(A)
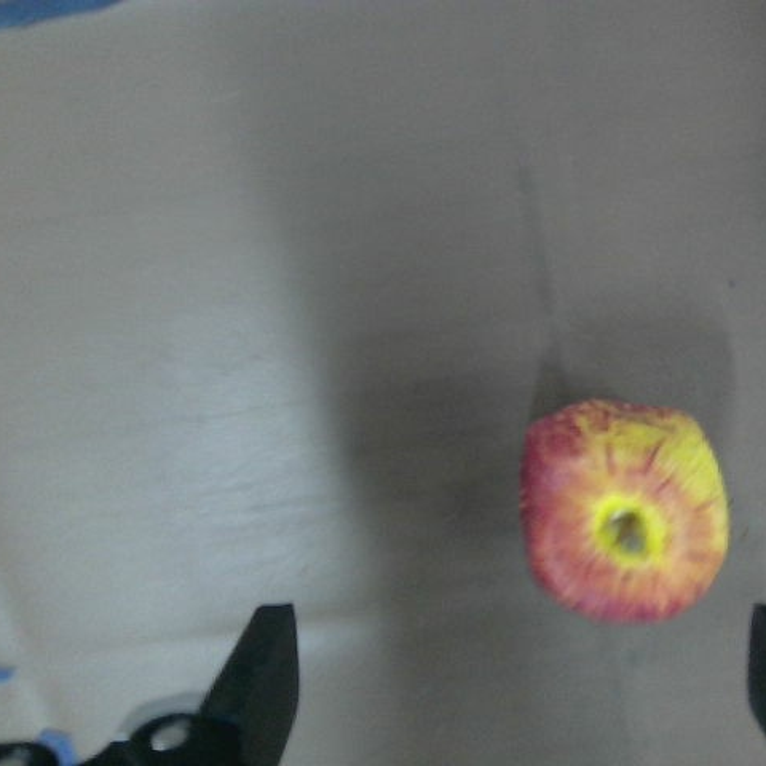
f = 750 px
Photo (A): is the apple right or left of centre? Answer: right
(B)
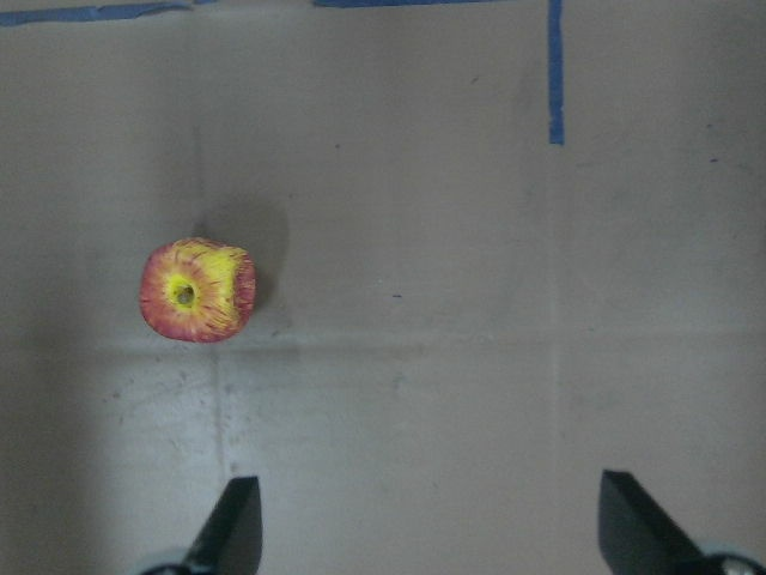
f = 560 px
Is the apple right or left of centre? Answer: left
